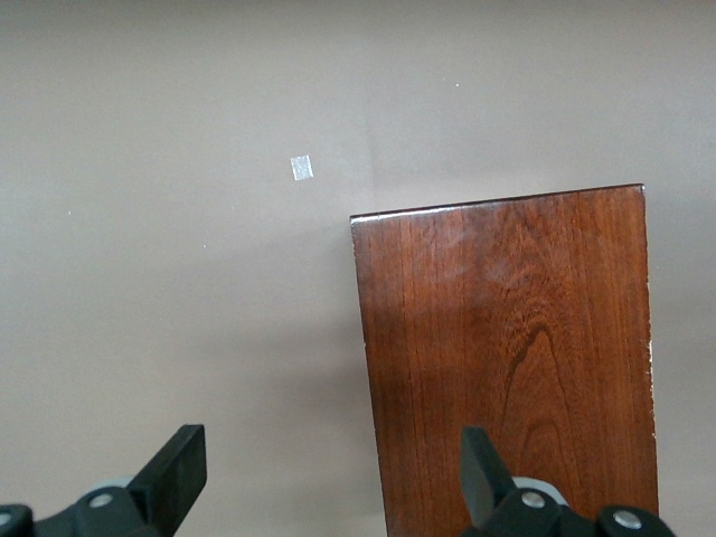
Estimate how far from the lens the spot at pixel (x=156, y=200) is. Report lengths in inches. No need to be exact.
22

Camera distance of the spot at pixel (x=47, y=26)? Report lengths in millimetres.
546

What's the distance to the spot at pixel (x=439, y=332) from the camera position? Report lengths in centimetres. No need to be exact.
38

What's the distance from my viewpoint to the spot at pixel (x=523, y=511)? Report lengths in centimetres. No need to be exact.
10

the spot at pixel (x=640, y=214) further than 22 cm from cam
Yes

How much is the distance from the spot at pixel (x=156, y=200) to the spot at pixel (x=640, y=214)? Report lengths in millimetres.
553

